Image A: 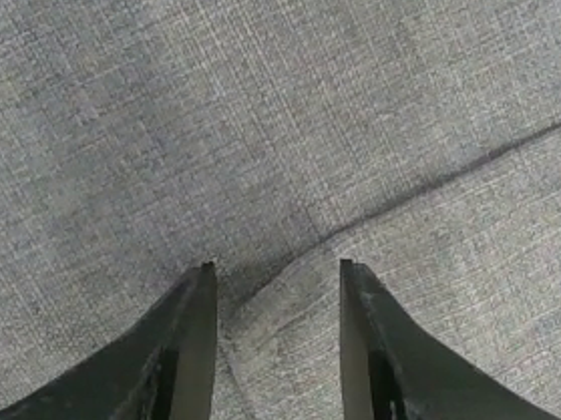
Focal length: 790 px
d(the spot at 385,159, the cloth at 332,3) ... 3.3 centimeters.
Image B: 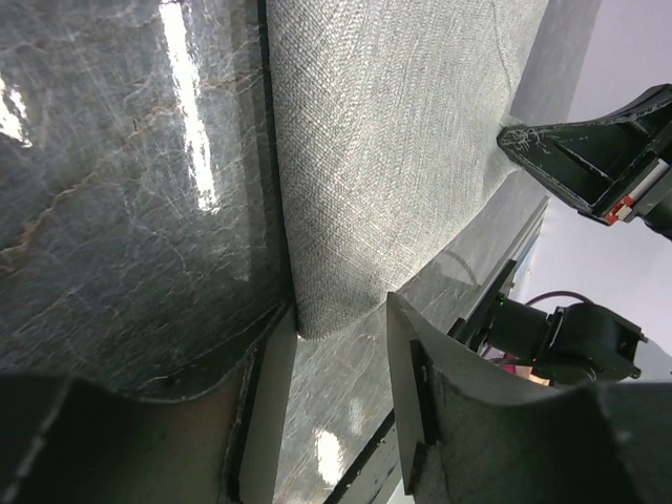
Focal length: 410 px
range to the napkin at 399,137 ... 16.9 centimeters.
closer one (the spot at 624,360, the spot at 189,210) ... The spot at 189,210.
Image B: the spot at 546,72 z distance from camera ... 38.5 centimeters.
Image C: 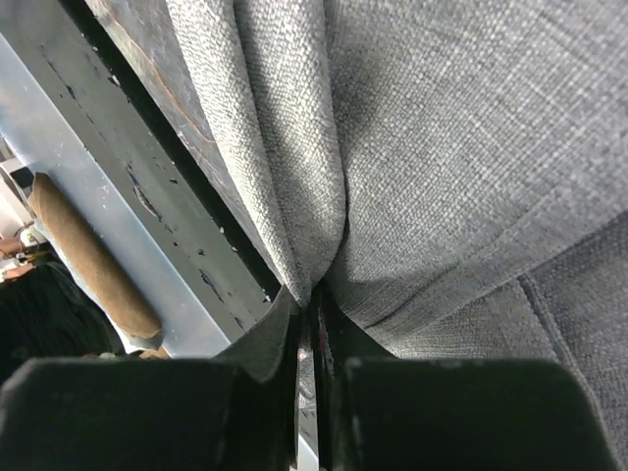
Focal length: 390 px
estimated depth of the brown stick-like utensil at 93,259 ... 48.3 centimeters.
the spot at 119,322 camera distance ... 50.0 centimeters.
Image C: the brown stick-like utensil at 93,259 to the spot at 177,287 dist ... 22.4 centimeters.
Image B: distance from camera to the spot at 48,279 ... 8.0 centimeters.
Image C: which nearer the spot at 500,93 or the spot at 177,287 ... The spot at 500,93.
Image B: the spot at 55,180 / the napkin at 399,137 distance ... 12.6 centimeters.
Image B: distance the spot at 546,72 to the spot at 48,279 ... 43.3 centimeters.
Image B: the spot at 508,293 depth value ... 57.3 centimeters.
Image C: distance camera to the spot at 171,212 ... 23.4 centimeters.
